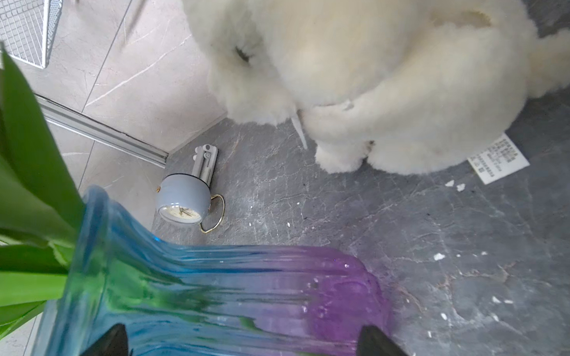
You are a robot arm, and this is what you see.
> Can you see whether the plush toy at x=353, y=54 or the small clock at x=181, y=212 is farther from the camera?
The small clock, I'd say.
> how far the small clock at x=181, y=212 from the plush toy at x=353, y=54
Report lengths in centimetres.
About 36.5 centimetres, straight-line.
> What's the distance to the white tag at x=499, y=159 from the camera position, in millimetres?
Roughly 208 millimetres from the viewpoint.
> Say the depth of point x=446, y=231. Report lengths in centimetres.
I'd say 21.6 centimetres.
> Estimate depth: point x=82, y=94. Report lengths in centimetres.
Around 52.4 centimetres.
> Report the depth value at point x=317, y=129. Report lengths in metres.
0.209 metres.
